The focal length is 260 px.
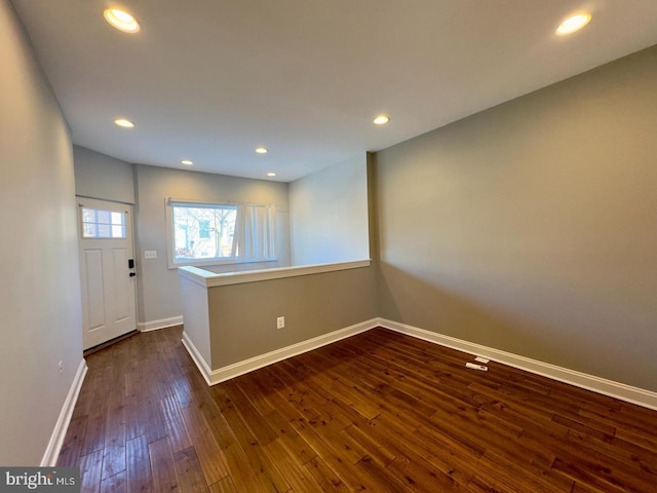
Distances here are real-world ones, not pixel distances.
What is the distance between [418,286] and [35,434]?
3.40m

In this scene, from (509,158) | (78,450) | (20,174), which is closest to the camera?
(20,174)

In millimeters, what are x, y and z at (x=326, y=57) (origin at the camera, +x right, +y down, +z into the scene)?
(-11, -1306, 1795)

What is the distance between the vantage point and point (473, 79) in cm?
210

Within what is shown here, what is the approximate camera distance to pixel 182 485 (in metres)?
1.42

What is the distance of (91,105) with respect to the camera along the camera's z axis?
230 centimetres

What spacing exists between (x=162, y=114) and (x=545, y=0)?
296 cm

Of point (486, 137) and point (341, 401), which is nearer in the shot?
point (341, 401)

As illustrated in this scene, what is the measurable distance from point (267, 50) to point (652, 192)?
2.86 metres

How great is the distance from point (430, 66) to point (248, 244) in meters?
4.05

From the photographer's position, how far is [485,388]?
2240mm

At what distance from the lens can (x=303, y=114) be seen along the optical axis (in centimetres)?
259

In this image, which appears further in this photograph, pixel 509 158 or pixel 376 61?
pixel 509 158

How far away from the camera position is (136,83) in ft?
6.59

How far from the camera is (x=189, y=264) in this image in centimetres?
437

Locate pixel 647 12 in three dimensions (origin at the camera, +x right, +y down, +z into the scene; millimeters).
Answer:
(1865, -1366, 1523)

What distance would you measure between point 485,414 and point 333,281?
1.98 m

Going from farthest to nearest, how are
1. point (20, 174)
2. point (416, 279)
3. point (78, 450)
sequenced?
1. point (416, 279)
2. point (78, 450)
3. point (20, 174)

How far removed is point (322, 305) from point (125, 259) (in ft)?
9.83

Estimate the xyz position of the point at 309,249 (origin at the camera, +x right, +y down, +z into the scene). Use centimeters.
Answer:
(-36, 5, 495)

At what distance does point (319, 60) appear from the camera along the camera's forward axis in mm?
1824

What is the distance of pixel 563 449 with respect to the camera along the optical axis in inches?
63.0

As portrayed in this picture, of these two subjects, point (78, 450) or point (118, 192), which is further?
point (118, 192)
